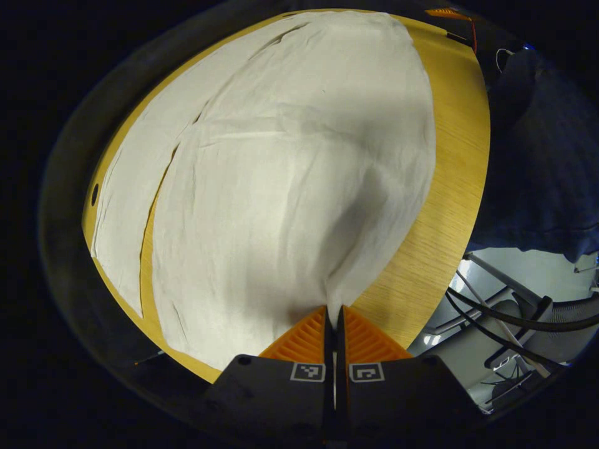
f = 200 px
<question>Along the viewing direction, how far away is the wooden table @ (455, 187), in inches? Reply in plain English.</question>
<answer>The z-distance from the camera to the wooden table @ (455, 187) is 4.1 inches.</answer>
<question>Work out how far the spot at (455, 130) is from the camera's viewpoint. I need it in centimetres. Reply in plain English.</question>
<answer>The spot at (455, 130) is at a depth of 10.0 centimetres.</answer>
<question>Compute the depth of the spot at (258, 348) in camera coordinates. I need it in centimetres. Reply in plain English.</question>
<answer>The spot at (258, 348) appears at a camera distance of 14.1 centimetres.</answer>
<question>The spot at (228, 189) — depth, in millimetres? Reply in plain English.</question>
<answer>From the lens, the spot at (228, 189) is about 146 millimetres away.</answer>
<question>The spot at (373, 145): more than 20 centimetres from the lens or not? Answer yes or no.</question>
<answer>no</answer>
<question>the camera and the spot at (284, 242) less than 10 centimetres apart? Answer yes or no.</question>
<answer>no</answer>
